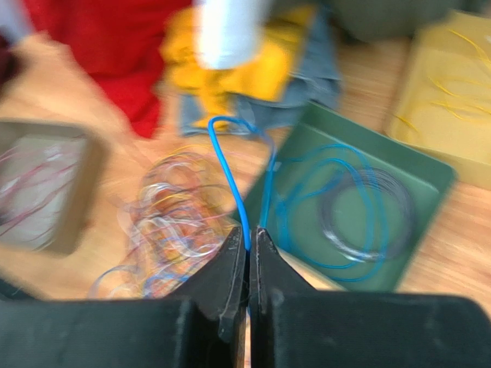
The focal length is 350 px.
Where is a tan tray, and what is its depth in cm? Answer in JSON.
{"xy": [75, 204], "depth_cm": 47.9}
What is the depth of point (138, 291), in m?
0.465
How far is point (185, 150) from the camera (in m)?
0.526
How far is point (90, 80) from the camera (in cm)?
56.4
